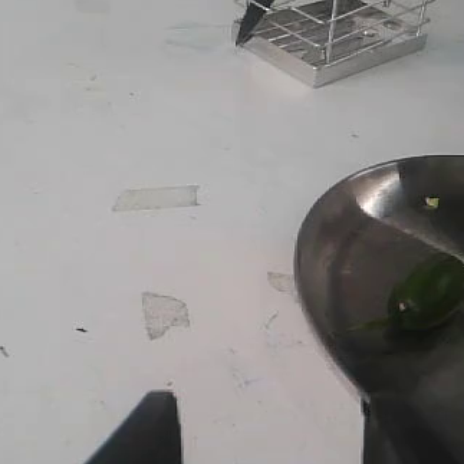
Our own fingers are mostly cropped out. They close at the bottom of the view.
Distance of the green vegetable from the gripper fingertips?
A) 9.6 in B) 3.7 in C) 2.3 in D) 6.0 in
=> A
